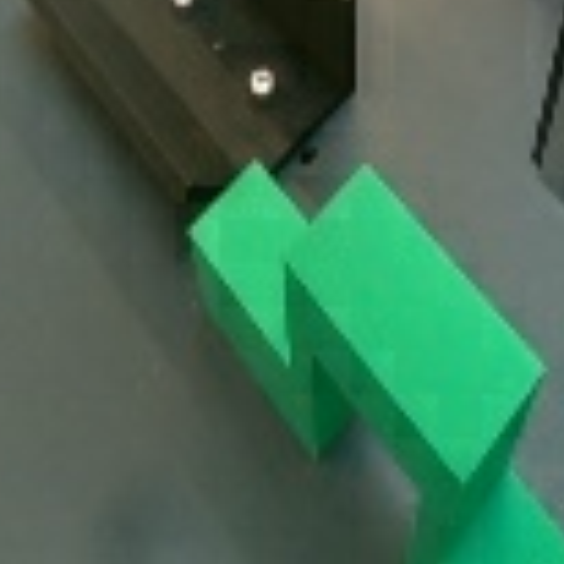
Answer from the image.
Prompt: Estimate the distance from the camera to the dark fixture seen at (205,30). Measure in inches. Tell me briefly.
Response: Depth: 14.2 in.

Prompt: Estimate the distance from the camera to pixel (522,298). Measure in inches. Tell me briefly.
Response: Depth: 12.5 in.

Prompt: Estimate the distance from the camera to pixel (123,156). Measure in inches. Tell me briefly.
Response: Depth: 13.7 in.

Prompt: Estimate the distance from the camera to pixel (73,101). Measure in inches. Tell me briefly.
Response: Depth: 14.2 in.

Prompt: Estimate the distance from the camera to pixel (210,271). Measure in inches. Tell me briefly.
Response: Depth: 11.3 in.

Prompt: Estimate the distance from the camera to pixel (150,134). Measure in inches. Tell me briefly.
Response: Depth: 12.1 in.

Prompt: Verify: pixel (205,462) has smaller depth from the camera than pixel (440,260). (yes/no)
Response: no

